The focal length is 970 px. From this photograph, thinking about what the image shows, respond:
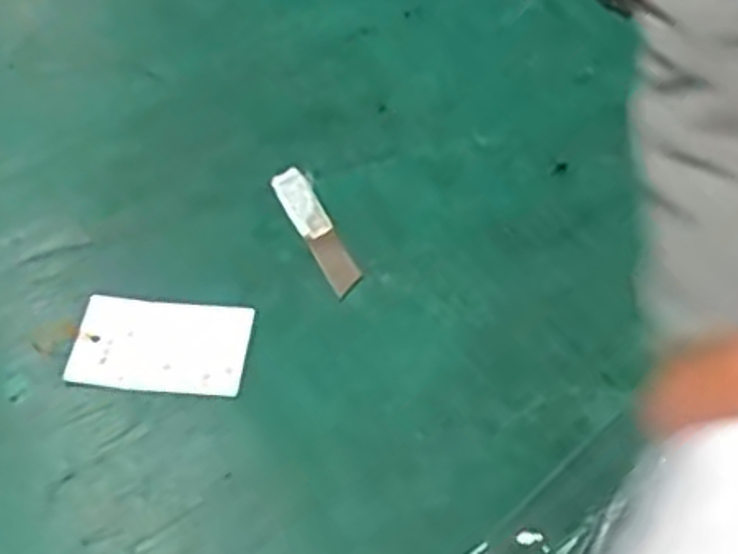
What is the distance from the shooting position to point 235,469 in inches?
18.06

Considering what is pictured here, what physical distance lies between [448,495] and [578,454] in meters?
0.06

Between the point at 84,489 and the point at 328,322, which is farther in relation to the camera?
the point at 328,322

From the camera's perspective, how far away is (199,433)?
0.47 m

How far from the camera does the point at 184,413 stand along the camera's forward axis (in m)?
0.47

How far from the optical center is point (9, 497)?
17.74 inches

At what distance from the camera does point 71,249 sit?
1.779ft

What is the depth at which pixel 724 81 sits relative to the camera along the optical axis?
0.30 metres

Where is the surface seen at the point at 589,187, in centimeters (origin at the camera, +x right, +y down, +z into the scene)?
(12.4, -5.1, 55.7)

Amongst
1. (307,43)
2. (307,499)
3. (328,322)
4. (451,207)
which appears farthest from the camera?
(307,43)

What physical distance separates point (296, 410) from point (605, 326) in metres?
0.16

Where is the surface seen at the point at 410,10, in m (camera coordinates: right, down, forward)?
(0.029, -0.188, 0.673)

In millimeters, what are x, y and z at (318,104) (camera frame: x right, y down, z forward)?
(-32, -111, 614)

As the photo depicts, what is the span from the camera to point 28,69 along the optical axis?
0.64 m

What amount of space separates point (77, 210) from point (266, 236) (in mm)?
116

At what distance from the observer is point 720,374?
274 millimetres

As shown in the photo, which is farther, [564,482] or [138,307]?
[138,307]

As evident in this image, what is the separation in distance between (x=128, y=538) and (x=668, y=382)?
0.854ft

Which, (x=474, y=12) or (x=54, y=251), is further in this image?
(x=474, y=12)

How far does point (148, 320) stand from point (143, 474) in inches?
3.49

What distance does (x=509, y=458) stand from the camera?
1.527ft

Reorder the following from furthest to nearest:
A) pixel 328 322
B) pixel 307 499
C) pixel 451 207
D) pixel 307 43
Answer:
pixel 307 43 → pixel 451 207 → pixel 328 322 → pixel 307 499

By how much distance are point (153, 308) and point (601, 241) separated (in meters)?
0.24
